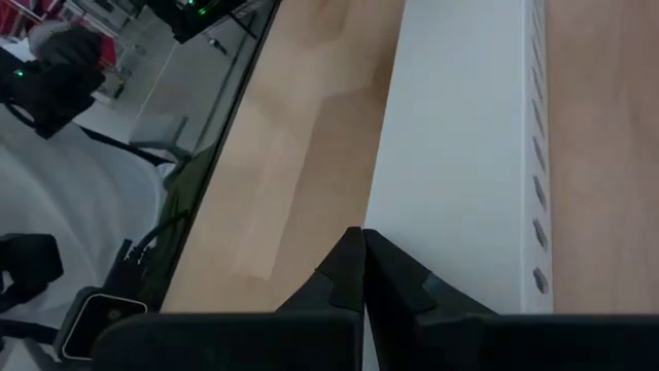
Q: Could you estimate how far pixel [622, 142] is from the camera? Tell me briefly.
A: The z-distance from the camera to pixel [622, 142] is 5.2 inches.
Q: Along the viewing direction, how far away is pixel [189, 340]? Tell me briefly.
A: From where the picture was taken, pixel [189, 340] is about 1.4 inches away.
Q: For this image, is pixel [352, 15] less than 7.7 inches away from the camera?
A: no
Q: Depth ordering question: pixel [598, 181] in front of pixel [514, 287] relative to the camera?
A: no
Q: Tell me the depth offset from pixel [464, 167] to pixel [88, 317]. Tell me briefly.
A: From the viewpoint, pixel [88, 317] is farther than pixel [464, 167] by approximately 5.4 inches.
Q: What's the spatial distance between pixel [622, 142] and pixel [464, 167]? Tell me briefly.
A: Measured in 3D, the distance from pixel [622, 142] to pixel [464, 167] is 3.4 inches.
